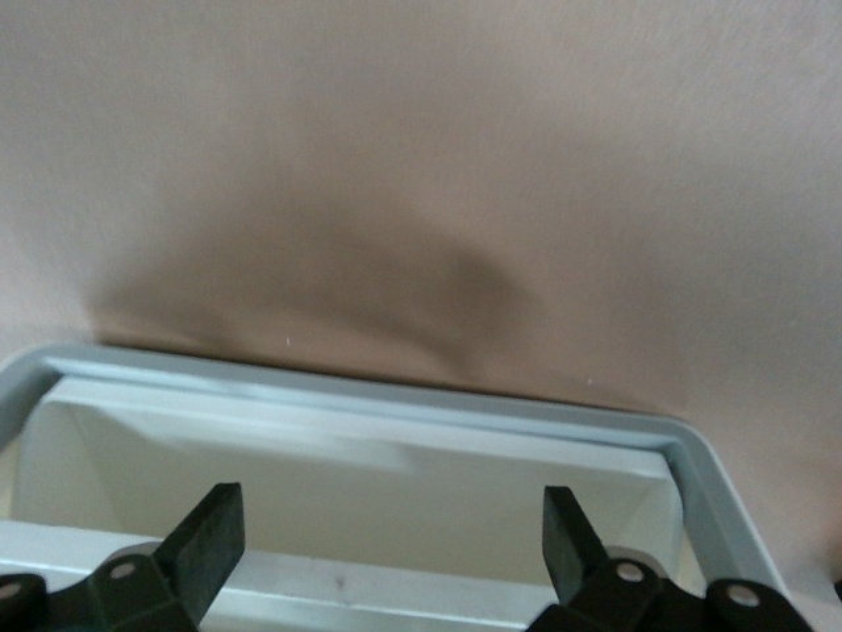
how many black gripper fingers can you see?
There are two black gripper fingers.
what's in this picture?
Two black gripper fingers are over a pale container with a grey rim, next to a plain brownish surface with soft shadows on it.
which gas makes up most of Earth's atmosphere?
Nitrogen
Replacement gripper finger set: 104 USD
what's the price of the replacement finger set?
104 USD
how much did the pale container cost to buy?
I can't tell its price from the photo.
